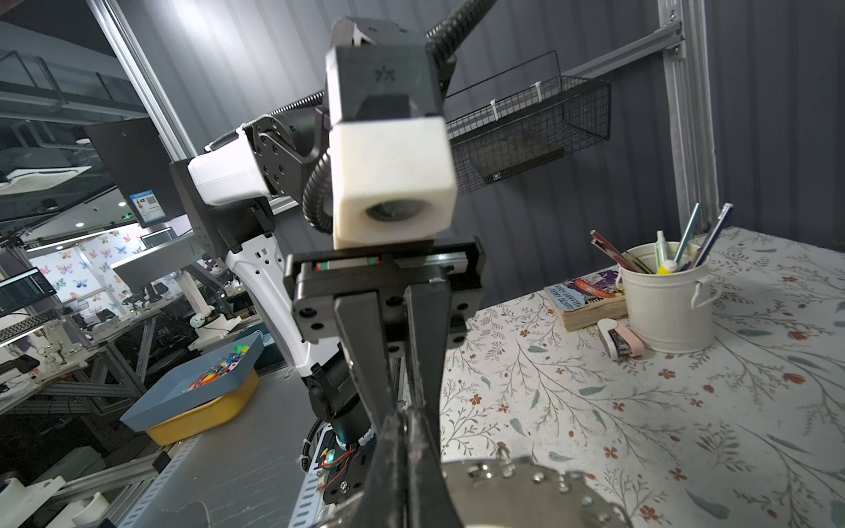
Prompt: In a per-half count of items, which half's total, right or left, does the tag @ (145, 200) not add to?
Response: right

Prompt: To move the view from the tag @ (145, 200) over to the small stapler @ (620, 342), should the frame pan left or right?
Response: right

Prompt: To turn away from the small stapler @ (620, 342), should the wrist camera pan right or left?
Response: left

Prompt: If the small stapler @ (620, 342) gets picked up only if it is not farther from the camera than the tag @ (145, 200), does the small stapler @ (620, 342) get picked up?
Response: yes

